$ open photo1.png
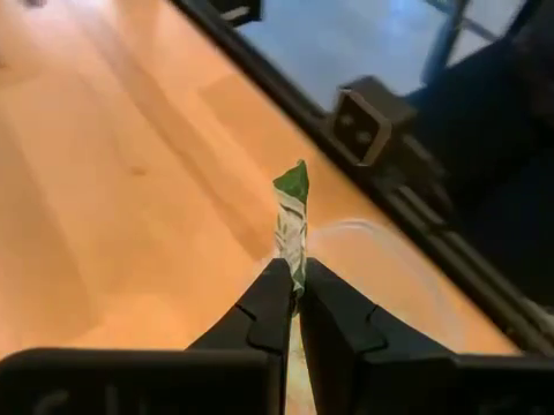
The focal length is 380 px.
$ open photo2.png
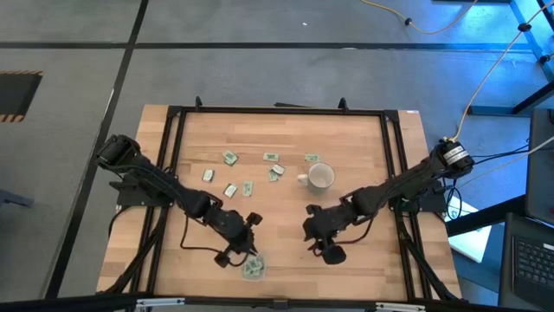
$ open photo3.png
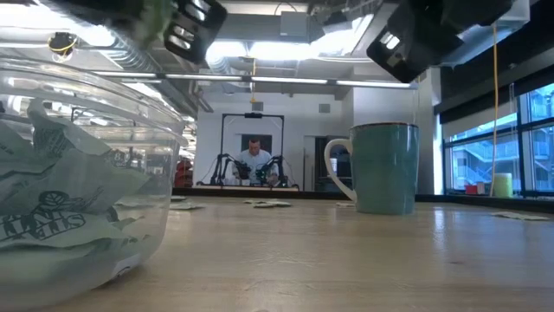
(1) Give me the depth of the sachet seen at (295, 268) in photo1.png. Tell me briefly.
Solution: Looks like 3.9 inches.
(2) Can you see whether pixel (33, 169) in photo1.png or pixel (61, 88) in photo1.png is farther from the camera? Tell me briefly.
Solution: Looks like pixel (61, 88) in photo1.png.
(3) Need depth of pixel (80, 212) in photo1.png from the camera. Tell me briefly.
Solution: Approximately 9.6 inches.
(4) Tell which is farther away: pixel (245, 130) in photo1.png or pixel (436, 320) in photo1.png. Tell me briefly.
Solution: Pixel (245, 130) in photo1.png, by depth.
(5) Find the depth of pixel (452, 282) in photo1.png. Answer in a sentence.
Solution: The depth is 9.9 inches.
